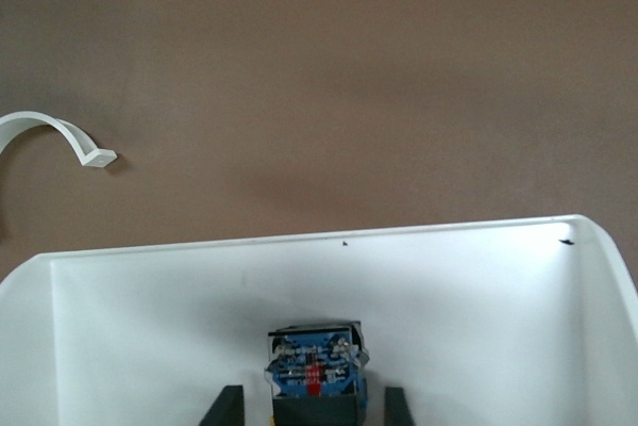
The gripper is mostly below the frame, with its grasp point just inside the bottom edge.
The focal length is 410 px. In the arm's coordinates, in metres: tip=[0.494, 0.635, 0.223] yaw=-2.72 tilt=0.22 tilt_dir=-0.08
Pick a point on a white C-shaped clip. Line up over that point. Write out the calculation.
White C-shaped clip: at (102, 159)
Going straight down, the gripper lands at: (315, 407)
Offset right in the image ≈ -0.284 m
Offset up in the image ≈ 0.163 m
Image right, in the arm's axes = (cos(yaw), sin(yaw)) = (cos(-2.72), sin(-2.72)) = (-0.912, -0.409)
Image up, in the arm's axes = (-sin(yaw), cos(yaw)) = (0.409, -0.912)
Move = offset right × image right + offset up × image up = -0.284 × (-0.912, -0.409) + 0.163 × (0.409, -0.912) = (0.326, -0.033) m
Goal = tip + move = (0.494, 0.635) + (0.326, -0.033) = (0.820, 0.602) m
Length of the move = √(0.326² + (-0.033)²) = 0.328 m
Already lined up (within 0.02 m)? 0.328 ≥ 0.02, so no
